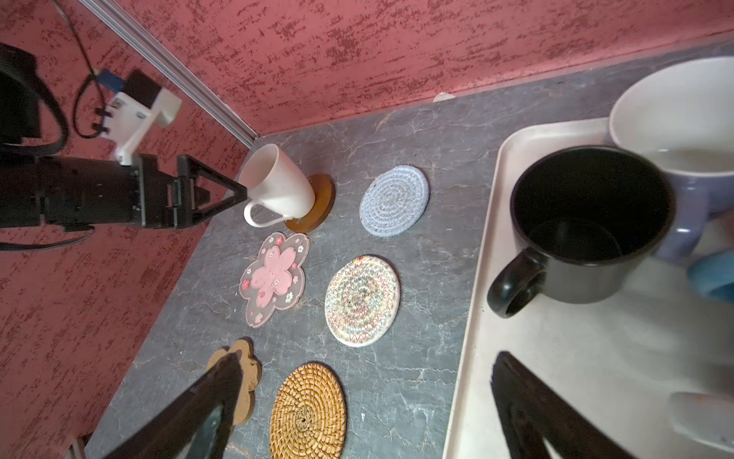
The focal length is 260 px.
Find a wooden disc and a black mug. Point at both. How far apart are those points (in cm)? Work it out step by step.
Wooden disc: pixel (317, 207), depth ≈ 43.6 cm
Black mug: pixel (587, 222), depth ≈ 22.9 cm
Difference across the image ≈ 27.6 cm
Depth difference = 43.6 - 22.9 = 20.7 cm
Total distance = √(difference across the image² + depth difference²) = √(27.6² + 20.7²) = 34.5 cm
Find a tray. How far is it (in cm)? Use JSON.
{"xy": [576, 358], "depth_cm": 20.3}
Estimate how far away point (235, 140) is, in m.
0.74
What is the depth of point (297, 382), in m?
0.32
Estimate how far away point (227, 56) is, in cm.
53.2
